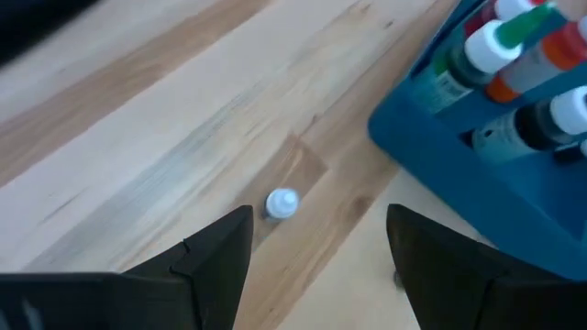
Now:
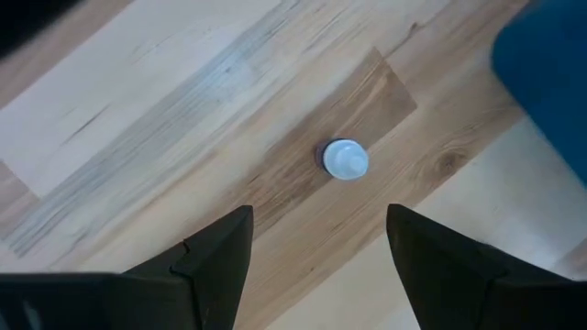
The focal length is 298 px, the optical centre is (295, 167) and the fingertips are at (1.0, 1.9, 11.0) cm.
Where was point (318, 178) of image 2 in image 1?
[264, 230]
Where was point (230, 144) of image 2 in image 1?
[190, 210]
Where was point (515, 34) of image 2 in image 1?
[382, 112]
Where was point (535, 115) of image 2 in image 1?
[408, 166]
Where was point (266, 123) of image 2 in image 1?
[217, 191]
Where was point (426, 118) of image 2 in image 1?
[336, 176]
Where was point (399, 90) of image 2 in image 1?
[314, 157]
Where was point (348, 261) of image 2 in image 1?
[297, 301]
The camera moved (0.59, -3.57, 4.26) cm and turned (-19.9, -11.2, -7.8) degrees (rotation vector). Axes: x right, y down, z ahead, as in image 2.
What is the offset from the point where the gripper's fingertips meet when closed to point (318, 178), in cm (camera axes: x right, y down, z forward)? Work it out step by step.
Same point in image 1: (264, 230)
Lens distortion: small
Without the rotation = (264, 230) rotated by (19.9, 11.2, 7.8) degrees = (322, 125)
Disparity in y = 125 - 178 = -53 px
Pixels from centre = 125 - 167 = -42 px
Depth = (focal length * move down - pixels from centre * move ahead) / disparity = (298 * (-3.57) - (-42) * 4.26) / (-53) = (-1063.86 - (-178.92)) / (-53) = -884.94 / (-53) = 16.7 cm
Right of the camera = (x - centre x) * depth / focal length = (318 - 295) * 16.7 / 298 = 1.3 cm
Down from the camera = (y - centre y) * depth / focal length = (178 - 167) * 16.7 / 298 = 0.6 cm
From the fingertips = (right, down, depth) - fingertips = (1.3, 0.6, 16.7) - (1.0, 1.9, 11.0) = (0.3, -1.3, 5.7) cm
Would closing now pinch that exact spot? no
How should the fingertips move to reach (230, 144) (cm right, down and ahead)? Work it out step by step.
Same point in image 1: (190, 210)
Lens distortion: small
Without the rotation = (190, 210) rotated by (19.9, 11.2, 7.8) degrees = (253, 95)
Disparity in y = 95 - 144 = -49 px
Pixels from centre = 95 - 167 = -72 px
Depth = (focal length * move down - pixels from centre * move ahead) / disparity = (298 * (-3.57) - (-72) * 4.26) / (-49) = (-1063.86 - (-306.72)) / (-49) = -757.14 / (-49) = 15.5 cm
Right of the camera = (x - centre x) * depth / focal length = (230 - 295) * 15.5 / 298 = -3.4 cm
Down from the camera = (y - centre y) * depth / focal length = (144 - 167) * 15.5 / 298 = -1.2 cm
From the fingertips = (right, down, depth) - fingertips = (-3.4, -1.2, 15.5) - (1.0, 1.9, 11.0) = (-4.4, -3.1, 4.5) cm
Would closing now pinch that exact spot? no
